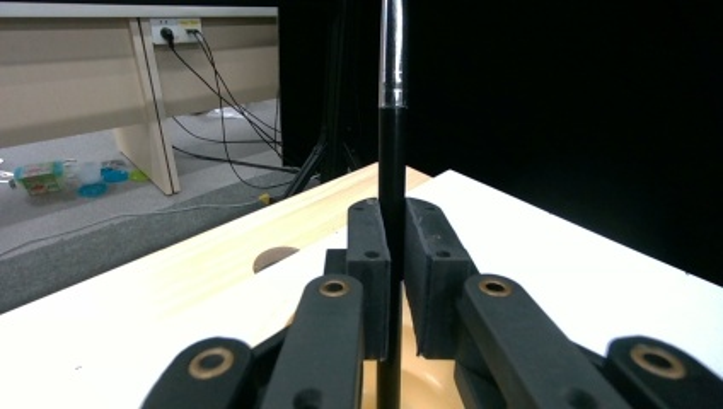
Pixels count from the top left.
Find the distance between the thin black rod @ (393, 213) and the spot at pixel (138, 24). About 1.489 metres, straight-line.
What's the difference between how far the spot at pixel (329, 96) is and how far the spot at pixel (493, 125) is from the camera? 0.356 metres more distance.
